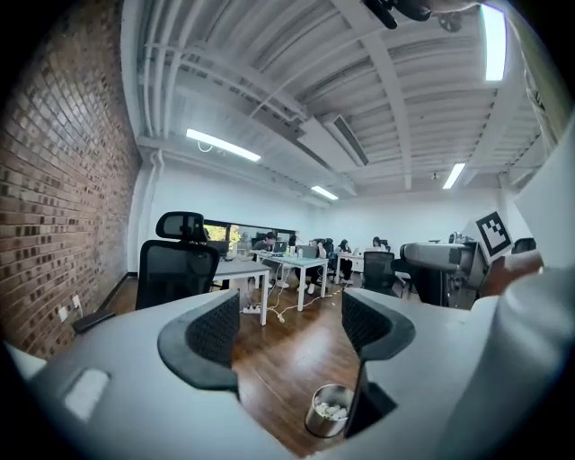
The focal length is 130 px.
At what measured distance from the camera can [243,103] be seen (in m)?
1.371

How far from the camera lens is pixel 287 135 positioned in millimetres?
1935

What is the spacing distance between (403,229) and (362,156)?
2.567 meters

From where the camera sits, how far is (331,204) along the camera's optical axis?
16.262ft

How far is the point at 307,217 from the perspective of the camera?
5.384m

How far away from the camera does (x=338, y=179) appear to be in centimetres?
314.8

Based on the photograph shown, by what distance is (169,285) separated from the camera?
0.540 meters

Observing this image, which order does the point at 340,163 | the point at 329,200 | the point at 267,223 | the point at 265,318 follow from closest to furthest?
the point at 265,318 → the point at 340,163 → the point at 267,223 → the point at 329,200

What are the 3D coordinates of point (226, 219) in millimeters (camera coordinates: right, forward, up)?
(-1537, 3184, 166)

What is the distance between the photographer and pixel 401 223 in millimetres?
3218

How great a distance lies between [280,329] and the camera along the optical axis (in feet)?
4.465

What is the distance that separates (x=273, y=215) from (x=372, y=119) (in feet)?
11.264

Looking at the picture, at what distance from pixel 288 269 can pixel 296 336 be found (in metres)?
2.609

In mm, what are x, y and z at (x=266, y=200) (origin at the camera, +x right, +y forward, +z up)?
(-670, 3966, 764)

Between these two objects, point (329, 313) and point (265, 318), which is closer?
point (265, 318)

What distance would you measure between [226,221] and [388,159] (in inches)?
158.45

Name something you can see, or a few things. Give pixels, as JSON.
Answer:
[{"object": "wood floor", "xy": [278, 358]}, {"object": "metal trash can", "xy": [329, 411]}]

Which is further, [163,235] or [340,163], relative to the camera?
[340,163]
